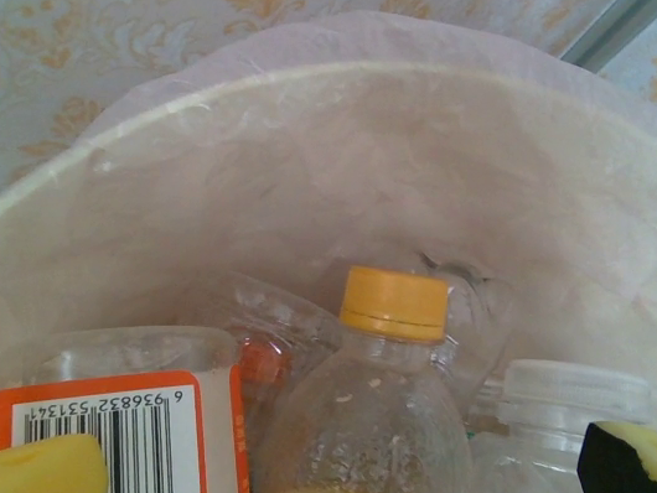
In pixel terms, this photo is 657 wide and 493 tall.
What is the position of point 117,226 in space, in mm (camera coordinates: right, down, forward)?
(-52, -5, 121)

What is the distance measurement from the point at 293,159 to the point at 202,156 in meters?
0.028

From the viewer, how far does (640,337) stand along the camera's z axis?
17.6 centimetres

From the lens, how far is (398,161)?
14.9 cm

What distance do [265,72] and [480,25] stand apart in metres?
0.234

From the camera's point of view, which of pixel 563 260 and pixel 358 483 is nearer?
pixel 358 483

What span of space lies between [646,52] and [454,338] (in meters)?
0.425

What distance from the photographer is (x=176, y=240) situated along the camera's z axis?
0.462 ft

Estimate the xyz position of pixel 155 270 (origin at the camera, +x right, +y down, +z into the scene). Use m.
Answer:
(-0.052, 0.007, 0.147)

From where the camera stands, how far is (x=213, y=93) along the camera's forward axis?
0.346 ft

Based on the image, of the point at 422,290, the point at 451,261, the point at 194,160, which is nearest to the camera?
the point at 194,160

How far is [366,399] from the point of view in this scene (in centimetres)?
13.4

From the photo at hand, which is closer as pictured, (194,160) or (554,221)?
(194,160)

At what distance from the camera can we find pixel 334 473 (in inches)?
4.83

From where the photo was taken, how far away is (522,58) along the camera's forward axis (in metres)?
0.126

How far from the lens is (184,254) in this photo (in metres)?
0.150

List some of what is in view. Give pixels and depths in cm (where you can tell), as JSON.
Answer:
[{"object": "barcode-labelled bottle", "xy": [129, 453]}, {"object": "orange-capped bottle", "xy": [370, 453], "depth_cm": 12.5}]

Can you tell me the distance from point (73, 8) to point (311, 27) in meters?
0.061
